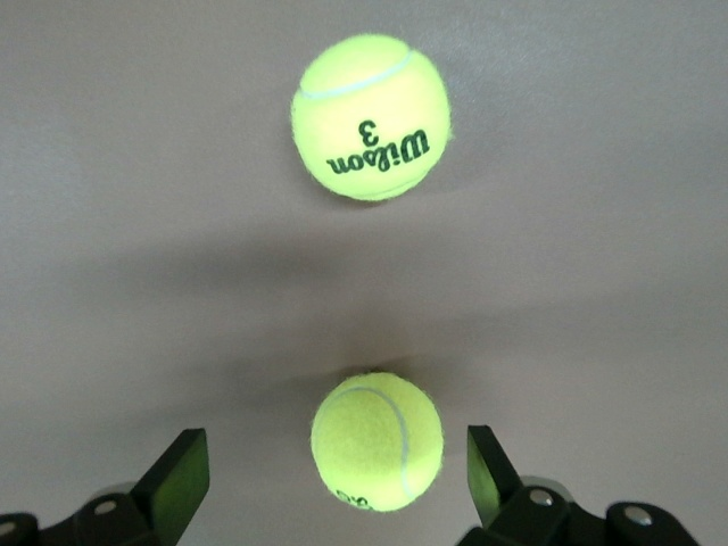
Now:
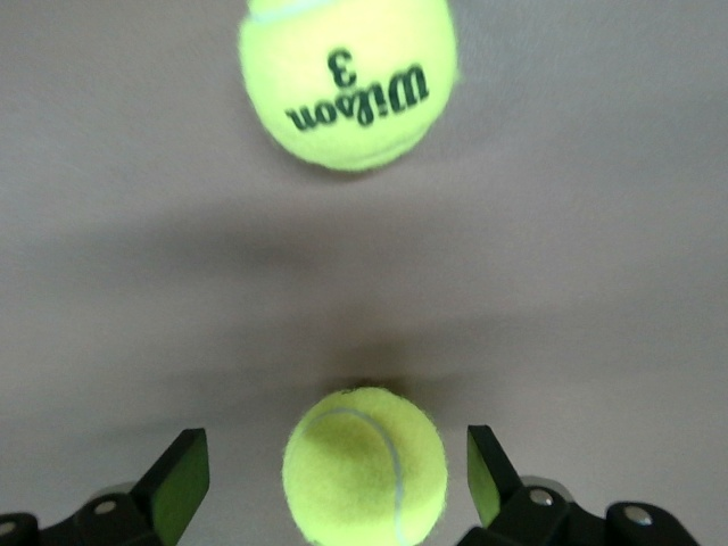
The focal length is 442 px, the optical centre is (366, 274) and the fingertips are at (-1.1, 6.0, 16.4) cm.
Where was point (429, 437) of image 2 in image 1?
[429, 410]
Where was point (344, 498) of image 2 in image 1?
[362, 453]
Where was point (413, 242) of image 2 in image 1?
[417, 256]
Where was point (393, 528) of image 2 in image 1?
[400, 477]
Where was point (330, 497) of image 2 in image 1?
[351, 452]
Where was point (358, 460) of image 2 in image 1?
[373, 424]
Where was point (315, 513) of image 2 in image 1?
[339, 466]
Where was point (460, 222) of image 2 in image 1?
[455, 240]
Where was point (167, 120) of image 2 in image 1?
[225, 158]
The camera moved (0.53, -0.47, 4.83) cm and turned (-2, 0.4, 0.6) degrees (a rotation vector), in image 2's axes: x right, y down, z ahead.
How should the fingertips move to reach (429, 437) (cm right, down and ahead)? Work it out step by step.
Same point in image 1: (429, 410)
Lens distortion: small
Corrected for the turn = (429, 410) rotated by (2, -0.4, -0.6) degrees = (427, 393)
Disparity in y = 393 - 437 = -44 px
Pixels from centre = 393 - 274 = 119 px
Depth = (focal length · move down - pixels from centre · move ahead) / disparity = (442 · (-0.47) - 119 · 4.83) / (-44) = (-207.74 - 574.77) / (-44) = -782.51 / (-44) = 17.8 cm
Right of the camera = (x - centre x) · depth / focal length = (429 - 366) · 17.8 / 442 = 2.5 cm
Down from the camera = (y - centre y) · depth / focal length = (437 - 274) · 17.8 / 442 = 6.6 cm
Offset = (right, down, depth) - fingertips = (2.5, 6.6, 17.8) - (-1.1, 6.0, 16.4) = (3.6, 0.6, 1.4) cm
If I closed now, would that point be between the fingertips? maybe
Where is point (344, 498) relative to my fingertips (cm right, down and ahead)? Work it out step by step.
Same point in image 1: (362, 453)
Lens distortion: small
Corrected for the turn = (362, 453) rotated by (2, -0.4, -0.6) degrees = (361, 435)
Disparity in y = 435 - 498 = -63 px
Pixels from centre = 435 - 274 = 161 px
Depth = (focal length · move down - pixels from centre · move ahead) / disparity = (442 · (-0.47) - 161 · 4.83) / (-63) = (-207.74 - 777.63) / (-63) = -985.37 / (-63) = 15.6 cm
Right of the camera = (x - centre x) · depth / focal length = (344 - 366) · 15.6 / 442 = -0.8 cm
Down from the camera = (y - centre y) · depth / focal length = (498 - 274) · 15.6 / 442 = 7.9 cm
Offset = (right, down, depth) - fingertips = (-0.8, 7.9, 15.6) - (-1.1, 6.0, 16.4) = (0.3, 1.9, -0.8) cm
If I closed now, would that point be between the fingertips? no
